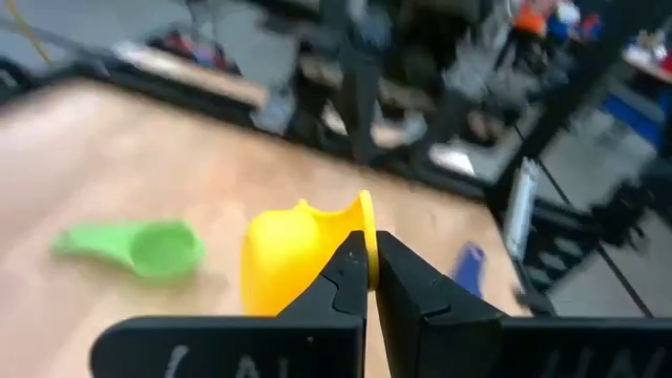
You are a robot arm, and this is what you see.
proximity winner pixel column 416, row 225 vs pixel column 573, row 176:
pixel column 416, row 225
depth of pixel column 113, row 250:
30.8 cm
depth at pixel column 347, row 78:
25.1 cm
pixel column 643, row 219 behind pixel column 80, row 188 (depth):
22.7 cm
